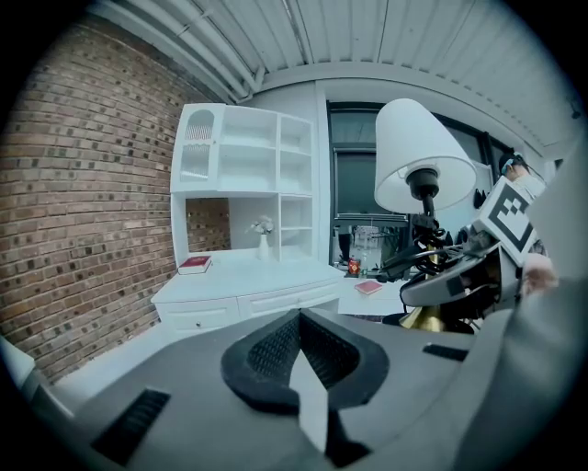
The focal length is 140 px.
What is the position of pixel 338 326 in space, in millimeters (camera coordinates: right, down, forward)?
(26, 55, 76)

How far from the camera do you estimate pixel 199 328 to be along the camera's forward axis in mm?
490

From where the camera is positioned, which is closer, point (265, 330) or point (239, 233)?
point (265, 330)

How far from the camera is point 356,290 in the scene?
1302mm

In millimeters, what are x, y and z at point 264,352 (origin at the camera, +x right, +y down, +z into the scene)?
(-18, 62, 61)

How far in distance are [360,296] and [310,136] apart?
154.7 cm

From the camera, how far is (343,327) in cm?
7.4

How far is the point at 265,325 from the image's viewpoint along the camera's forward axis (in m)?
0.079

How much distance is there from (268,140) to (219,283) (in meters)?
1.143

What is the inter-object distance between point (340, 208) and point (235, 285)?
1.300 meters

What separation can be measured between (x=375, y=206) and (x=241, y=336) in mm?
1694

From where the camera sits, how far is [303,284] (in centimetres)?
67.8

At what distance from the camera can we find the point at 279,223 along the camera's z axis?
949mm

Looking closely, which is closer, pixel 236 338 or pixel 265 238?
pixel 236 338

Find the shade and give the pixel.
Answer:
(419, 157)

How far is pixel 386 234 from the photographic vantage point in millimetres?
1469

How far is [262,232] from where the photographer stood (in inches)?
39.90

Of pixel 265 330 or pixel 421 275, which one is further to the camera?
pixel 421 275
